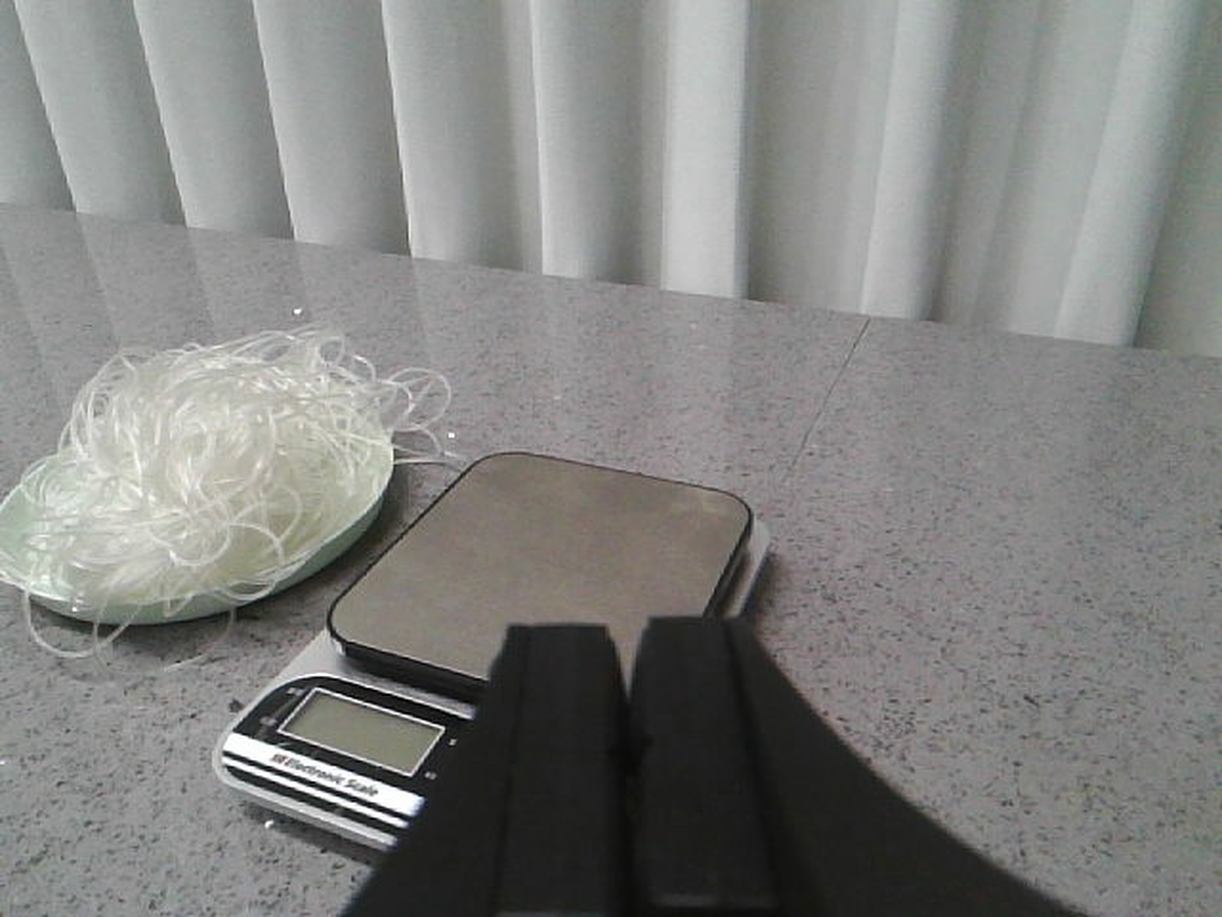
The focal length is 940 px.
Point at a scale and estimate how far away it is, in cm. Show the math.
Pixel: (537, 539)
Edges: (231, 788), (689, 483)
Size in pixels = √((689 − 231)² + (788 − 483)²) = 550 px
Actual size ≈ 21.6 cm
Depth = focal length × actual size ÷ size in pixels = 940 × 21.6 ÷ 550 = 36.9 cm
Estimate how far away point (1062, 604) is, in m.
0.405
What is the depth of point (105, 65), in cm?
88.3
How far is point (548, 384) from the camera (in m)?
0.593
